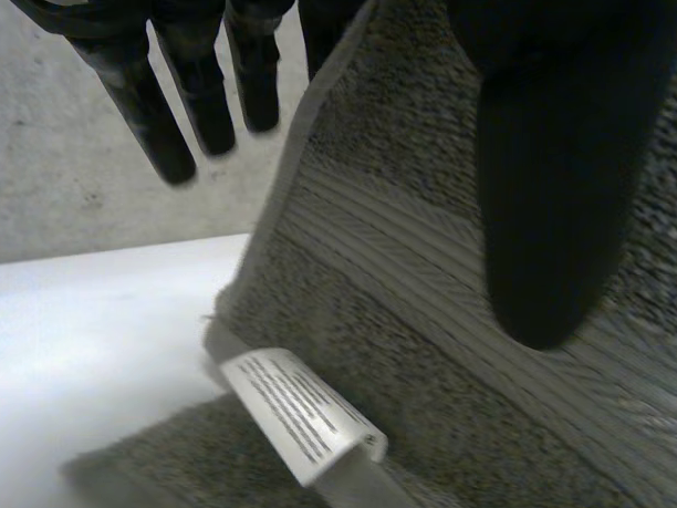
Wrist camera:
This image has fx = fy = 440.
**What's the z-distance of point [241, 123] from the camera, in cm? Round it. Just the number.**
76

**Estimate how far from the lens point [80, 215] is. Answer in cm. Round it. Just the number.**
58

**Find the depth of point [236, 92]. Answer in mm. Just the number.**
739

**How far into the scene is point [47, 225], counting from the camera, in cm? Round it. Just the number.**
55

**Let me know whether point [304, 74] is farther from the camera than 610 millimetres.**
yes

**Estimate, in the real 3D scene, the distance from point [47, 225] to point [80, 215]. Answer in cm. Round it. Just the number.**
4

